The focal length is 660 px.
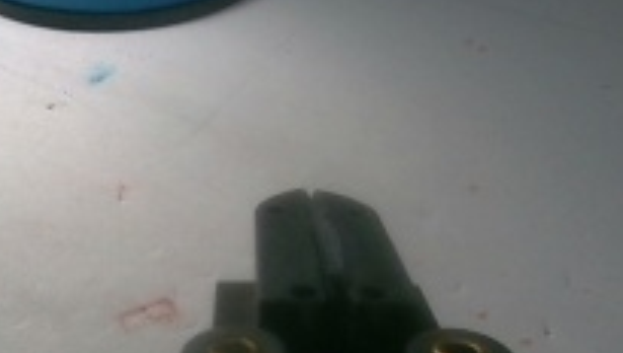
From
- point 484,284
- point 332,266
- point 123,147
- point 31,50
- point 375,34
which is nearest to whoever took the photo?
point 332,266

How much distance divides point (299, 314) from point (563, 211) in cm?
13.5

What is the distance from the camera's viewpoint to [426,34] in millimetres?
262

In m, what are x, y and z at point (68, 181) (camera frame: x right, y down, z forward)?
(-0.072, 0.001, 0.189)

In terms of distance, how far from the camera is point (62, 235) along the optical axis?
0.567 ft

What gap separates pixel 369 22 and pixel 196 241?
131 millimetres

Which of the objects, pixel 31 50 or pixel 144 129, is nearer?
pixel 144 129

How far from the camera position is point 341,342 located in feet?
0.258

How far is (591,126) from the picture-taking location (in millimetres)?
224

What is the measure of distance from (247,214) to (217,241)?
0.013m

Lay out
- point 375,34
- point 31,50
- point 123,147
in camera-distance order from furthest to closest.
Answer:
point 375,34, point 31,50, point 123,147

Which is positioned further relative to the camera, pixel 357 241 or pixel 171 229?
pixel 171 229

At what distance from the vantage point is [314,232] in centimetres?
9.6

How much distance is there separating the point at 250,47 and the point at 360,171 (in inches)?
3.02

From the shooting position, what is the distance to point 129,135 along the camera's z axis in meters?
0.206

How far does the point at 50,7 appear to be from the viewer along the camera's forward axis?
0.247 metres

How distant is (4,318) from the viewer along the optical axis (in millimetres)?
152

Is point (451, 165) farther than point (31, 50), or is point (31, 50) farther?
point (31, 50)

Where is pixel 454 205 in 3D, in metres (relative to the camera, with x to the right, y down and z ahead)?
(0.040, 0.009, 0.192)

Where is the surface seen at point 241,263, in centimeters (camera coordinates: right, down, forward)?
(-1.9, 2.3, 17.0)

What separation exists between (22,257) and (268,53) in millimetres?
120

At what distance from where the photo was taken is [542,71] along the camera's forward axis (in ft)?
0.811

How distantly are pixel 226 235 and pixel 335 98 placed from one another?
7.2cm
